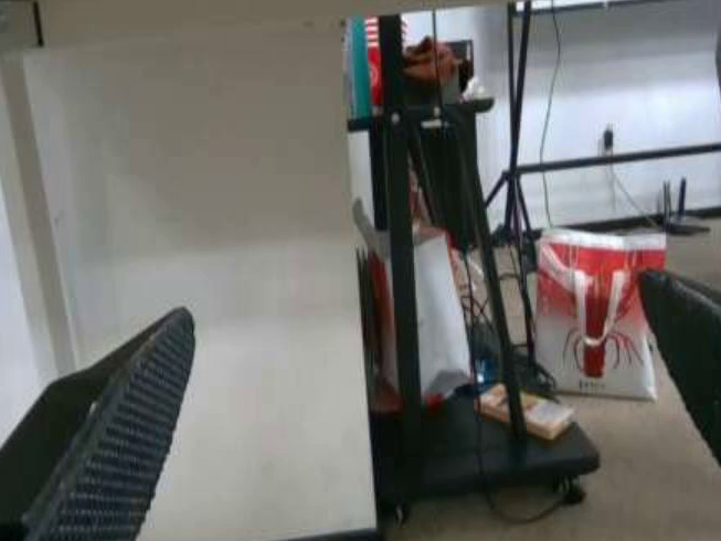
Less than 700 centimeters between the lens and the spot at pixel x=593, y=35? Yes or no? -> Yes
Let me know the depth of the spot at pixel x=525, y=393. Measure in centimeters. Number only. -> 114.6
How much is the distance from the spot at pixel x=184, y=89 to the spot at pixel x=645, y=50, in centimeters? Number only. -> 281.4
In terms of depth, which comes first from the camera: the spot at pixel x=184, y=89 or the spot at pixel x=645, y=50? -> spot at pixel x=184, y=89
how far away is the spot at pixel x=591, y=126 from the camera in this shot
Measure in centimeters. Number only. -> 290.6
